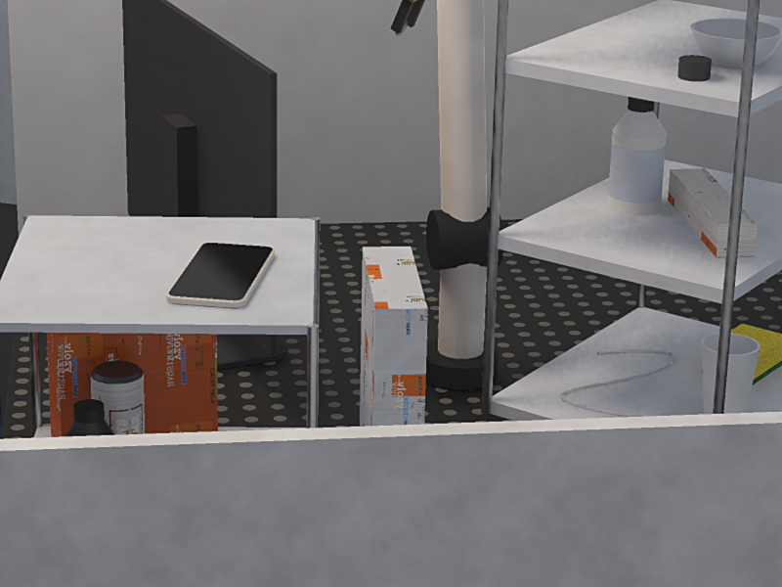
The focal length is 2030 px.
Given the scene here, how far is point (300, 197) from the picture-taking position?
9.533ft

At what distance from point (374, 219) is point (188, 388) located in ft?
2.82

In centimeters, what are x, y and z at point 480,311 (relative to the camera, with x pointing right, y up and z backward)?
(10.4, -2.1, -236.5)

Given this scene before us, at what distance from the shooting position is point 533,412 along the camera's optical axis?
228.4cm

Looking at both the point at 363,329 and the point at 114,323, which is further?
the point at 363,329

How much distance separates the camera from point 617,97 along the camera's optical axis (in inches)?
114.72

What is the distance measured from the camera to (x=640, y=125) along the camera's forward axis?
228.4 cm

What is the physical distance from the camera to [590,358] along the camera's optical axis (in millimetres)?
2435

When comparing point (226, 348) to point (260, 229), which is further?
point (226, 348)

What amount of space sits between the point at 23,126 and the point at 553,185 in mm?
763

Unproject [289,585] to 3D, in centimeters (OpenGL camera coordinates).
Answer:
(-7.7, -22.1, -153.6)

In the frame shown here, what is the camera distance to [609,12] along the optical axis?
9.405 feet

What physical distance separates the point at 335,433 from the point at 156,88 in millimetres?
1101

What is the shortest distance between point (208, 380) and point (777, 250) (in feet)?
2.08

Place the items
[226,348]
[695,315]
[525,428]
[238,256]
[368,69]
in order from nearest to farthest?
[525,428]
[238,256]
[226,348]
[695,315]
[368,69]

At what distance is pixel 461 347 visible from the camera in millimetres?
2370

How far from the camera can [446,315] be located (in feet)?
7.76
